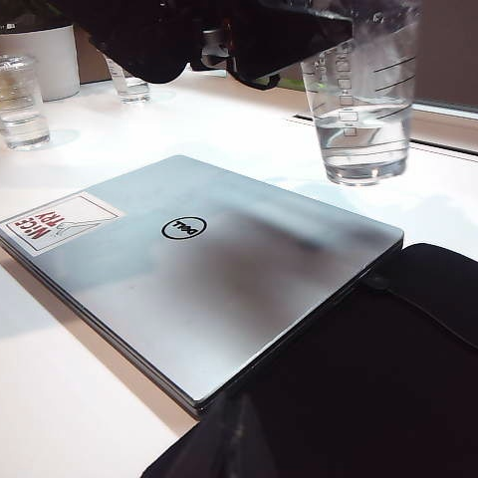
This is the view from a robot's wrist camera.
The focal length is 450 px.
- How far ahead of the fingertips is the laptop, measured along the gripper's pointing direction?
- Around 23 centimeters.
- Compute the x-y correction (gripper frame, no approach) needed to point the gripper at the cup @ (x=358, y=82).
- Right: 6 centimeters, up: 1 centimeter.
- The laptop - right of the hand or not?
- No.
